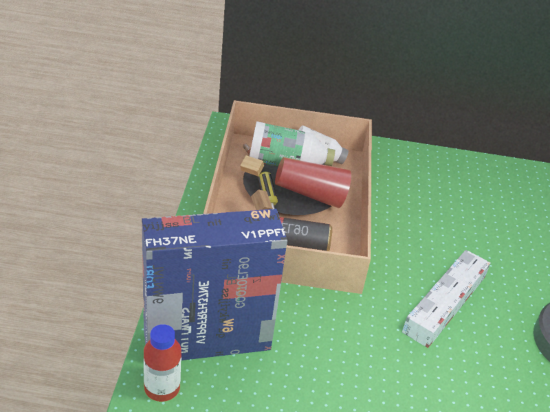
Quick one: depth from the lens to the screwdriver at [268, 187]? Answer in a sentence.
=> The camera sees the screwdriver at [268, 187] at a depth of 1.29m.
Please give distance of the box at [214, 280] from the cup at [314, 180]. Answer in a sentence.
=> distance from the box at [214, 280] to the cup at [314, 180] is roughly 0.35m
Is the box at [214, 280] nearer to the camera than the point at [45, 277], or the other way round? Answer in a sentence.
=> Of the point at [45, 277] and the box at [214, 280], nearest the camera position is the box at [214, 280].
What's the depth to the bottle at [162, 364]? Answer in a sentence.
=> The camera is separated from the bottle at [162, 364] by 0.95m.
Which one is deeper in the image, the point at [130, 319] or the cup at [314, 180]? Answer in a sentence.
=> Of the cup at [314, 180] and the point at [130, 319], the camera is farther from the point at [130, 319].
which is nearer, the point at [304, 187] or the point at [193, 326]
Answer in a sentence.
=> In the depth comparison of the point at [304, 187] and the point at [193, 326], the closer one is the point at [193, 326].
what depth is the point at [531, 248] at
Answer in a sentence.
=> Seen from the camera, the point at [531, 248] lies at a depth of 1.31m.
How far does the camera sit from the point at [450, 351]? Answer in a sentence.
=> The point at [450, 351] appears at a camera distance of 1.11m.
